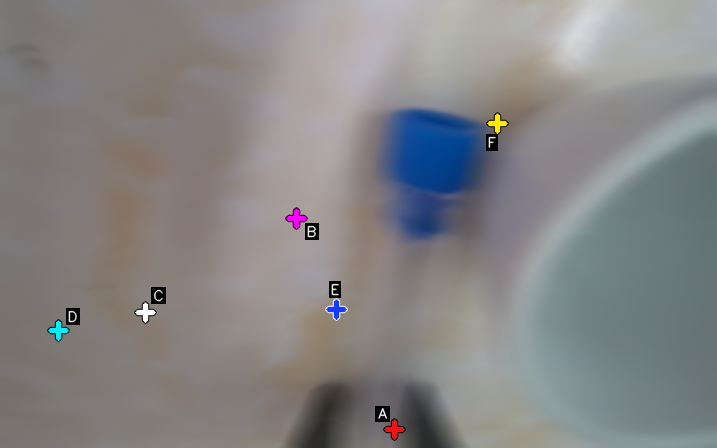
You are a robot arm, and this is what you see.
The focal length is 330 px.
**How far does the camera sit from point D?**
about 9.1 centimetres

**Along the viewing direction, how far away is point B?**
about 7.4 centimetres

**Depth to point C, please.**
about 8.7 centimetres

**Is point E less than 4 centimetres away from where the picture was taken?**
no

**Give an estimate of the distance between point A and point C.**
about 7.3 centimetres

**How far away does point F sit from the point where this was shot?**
about 6.3 centimetres

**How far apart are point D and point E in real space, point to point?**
about 7.4 centimetres

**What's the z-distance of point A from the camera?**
about 9.6 centimetres

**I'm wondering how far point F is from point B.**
about 4.5 centimetres

